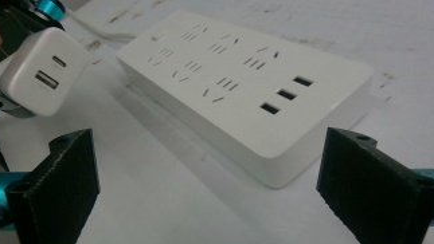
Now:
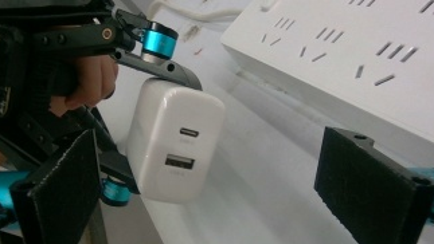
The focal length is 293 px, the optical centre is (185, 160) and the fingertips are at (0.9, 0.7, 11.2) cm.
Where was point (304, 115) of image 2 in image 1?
[171, 123]
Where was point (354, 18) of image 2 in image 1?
[209, 58]
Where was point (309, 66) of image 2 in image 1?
[176, 84]
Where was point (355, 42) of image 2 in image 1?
[207, 73]
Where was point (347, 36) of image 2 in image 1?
[203, 69]
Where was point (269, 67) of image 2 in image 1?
[149, 82]
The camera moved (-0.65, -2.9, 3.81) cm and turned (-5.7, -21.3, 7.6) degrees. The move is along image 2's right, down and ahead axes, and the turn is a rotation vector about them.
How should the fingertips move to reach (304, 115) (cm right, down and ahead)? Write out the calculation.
In image 1: (171, 123)
Lens distortion: small
Without the rotation = (171, 123) rotated by (5.7, 21.3, -7.6) degrees = (277, 85)
Parallax in y = 85 − 115 = -30 px
Pixels from centre = 85 − 160 = -75 px
Depth = (focal length × move down − pixels from centre × move ahead) / parallax = (293 × (-2.9) − (-75) × 3.81) / (-30) = (-849.7 − (-285.75)) / (-30) = -563.95 / (-30) = 18.8 cm
Right of the camera = (x − centre x) × depth / focal length = (304 − 185) × 18.8 / 293 = 7.6 cm
Down from the camera = (y − centre y) × depth / focal length = (115 − 160) × 18.8 / 293 = -2.9 cm
From the fingertips = (right, down, depth) − fingertips = (7.6, -2.9, 18.8) − (0.9, 0.7, 11.2) = (6.7, -3.6, 7.6) cm
Would the fingertips close on that exact spot? no
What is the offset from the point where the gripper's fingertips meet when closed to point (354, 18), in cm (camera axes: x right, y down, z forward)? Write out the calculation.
In image 1: (209, 58)
Lens distortion: small
Without the rotation = (209, 58) rotated by (5.7, 21.3, -7.6) degrees = (313, 1)
Parallax in x = 313 − 354 = -41 px
Pixels from centre = 313 − 185 = 128 px
Depth = (focal length × move right − pixels from centre × move ahead) / parallax = (293 × (-0.65) − 128 × 3.81) / (-41) = (-190.45 − 487.68) / (-41) = -678.13 / (-41) = 16.5 cm
Right of the camera = (x − centre x) × depth / focal length = (354 − 185) × 16.5 / 293 = 9.5 cm
Down from the camera = (y − centre y) × depth / focal length = (18 − 160) × 16.5 / 293 = -8.0 cm
From the fingertips = (right, down, depth) − fingertips = (9.5, -8.0, 16.5) − (0.9, 0.7, 11.2) = (8.6, -8.7, 5.3) cm
Would the fingertips close on that exact spot? no
